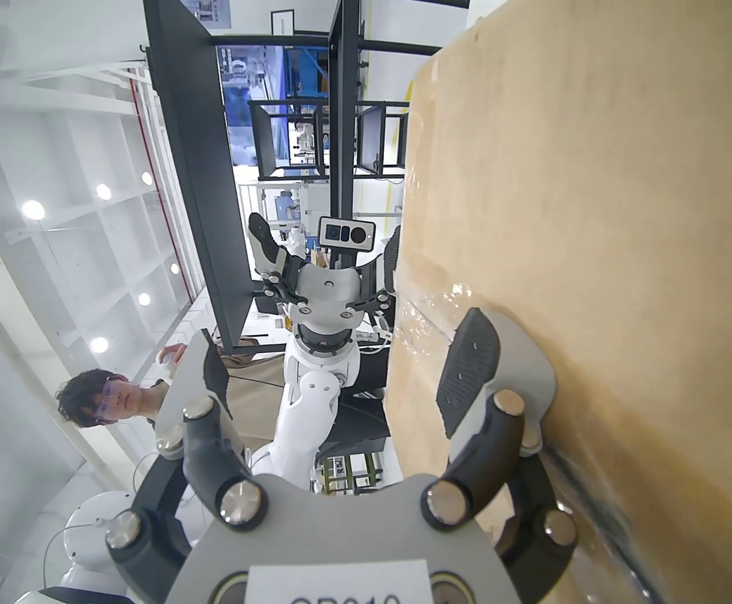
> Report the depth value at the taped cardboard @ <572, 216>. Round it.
0.07 m, roughly.
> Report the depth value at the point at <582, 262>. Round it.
0.07 m, roughly.
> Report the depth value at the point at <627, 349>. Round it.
0.06 m, roughly.
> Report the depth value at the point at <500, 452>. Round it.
0.06 m, roughly.
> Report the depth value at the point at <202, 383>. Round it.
0.09 m, roughly.
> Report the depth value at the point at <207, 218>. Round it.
0.63 m, roughly.
